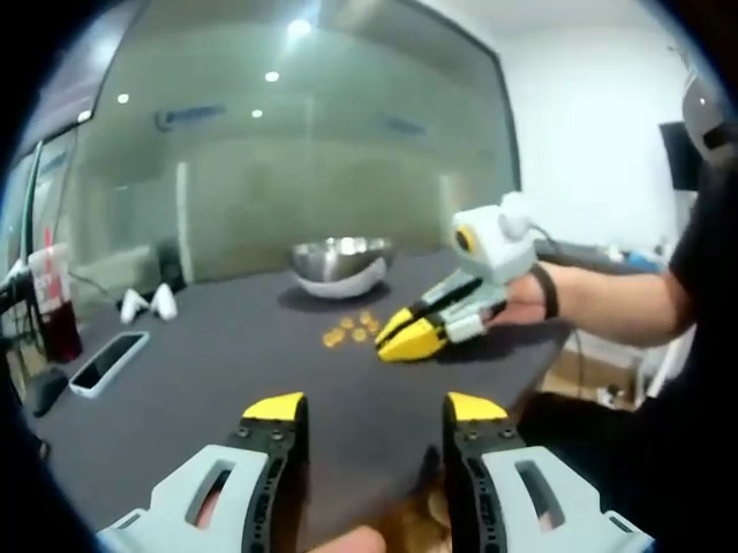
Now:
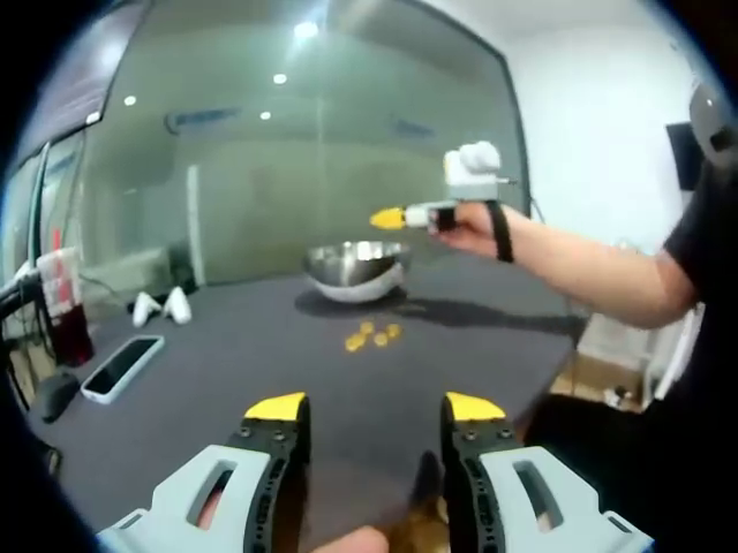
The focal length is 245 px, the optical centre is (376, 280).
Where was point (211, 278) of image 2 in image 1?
[199, 275]
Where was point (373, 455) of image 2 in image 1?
[343, 451]
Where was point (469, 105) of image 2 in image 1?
[462, 103]
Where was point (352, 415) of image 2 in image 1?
[326, 410]
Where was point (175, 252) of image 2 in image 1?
[165, 249]
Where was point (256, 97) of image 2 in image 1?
[248, 95]
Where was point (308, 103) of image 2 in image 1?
[298, 100]
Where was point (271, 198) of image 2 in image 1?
[260, 195]
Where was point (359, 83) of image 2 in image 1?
[350, 80]
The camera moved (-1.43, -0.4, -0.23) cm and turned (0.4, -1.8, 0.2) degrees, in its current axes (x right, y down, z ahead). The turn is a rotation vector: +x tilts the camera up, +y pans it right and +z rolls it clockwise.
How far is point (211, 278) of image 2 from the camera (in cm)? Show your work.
Match in image 1: (199, 275)
Lens distortion: too large to triangulate
Depth ≈ 63.0 cm
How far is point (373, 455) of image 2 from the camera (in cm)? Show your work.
Match in image 1: (343, 451)
Lens distortion: too large to triangulate
Depth ≈ 13.1 cm
